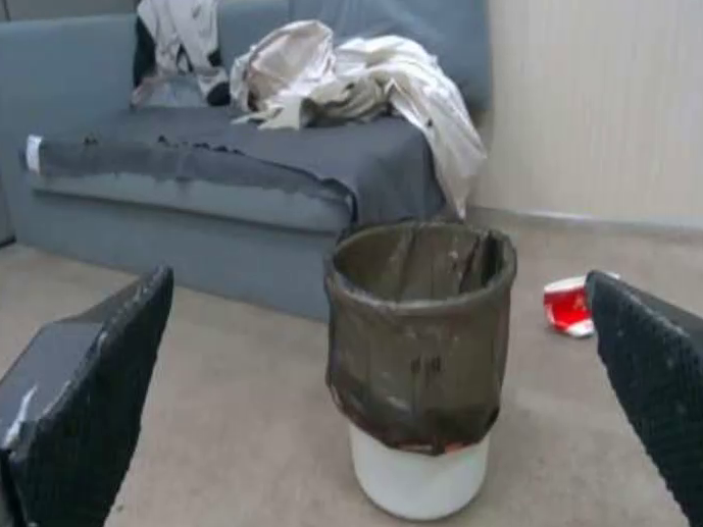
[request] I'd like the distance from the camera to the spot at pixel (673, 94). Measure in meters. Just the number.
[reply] 1.361
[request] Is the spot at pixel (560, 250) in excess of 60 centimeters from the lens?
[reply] Yes
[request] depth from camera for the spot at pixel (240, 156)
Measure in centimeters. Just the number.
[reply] 109.0
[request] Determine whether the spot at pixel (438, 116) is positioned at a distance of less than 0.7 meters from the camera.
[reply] No
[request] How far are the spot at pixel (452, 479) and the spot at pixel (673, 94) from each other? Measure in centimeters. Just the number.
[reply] 115.4
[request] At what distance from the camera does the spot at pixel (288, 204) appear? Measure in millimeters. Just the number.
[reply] 1045
